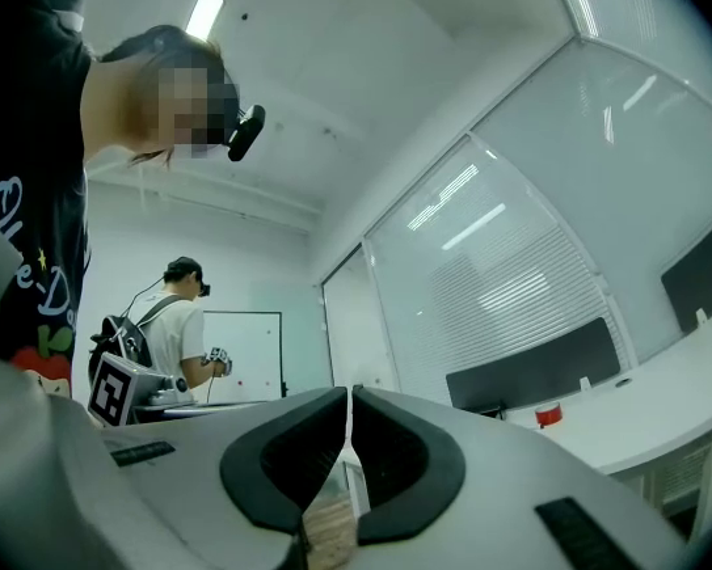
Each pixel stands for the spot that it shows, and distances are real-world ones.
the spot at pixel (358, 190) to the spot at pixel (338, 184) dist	1.9 ft
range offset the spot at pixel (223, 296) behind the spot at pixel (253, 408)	5.5 ft
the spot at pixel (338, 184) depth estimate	8.1 ft
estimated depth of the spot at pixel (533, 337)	2.2 ft
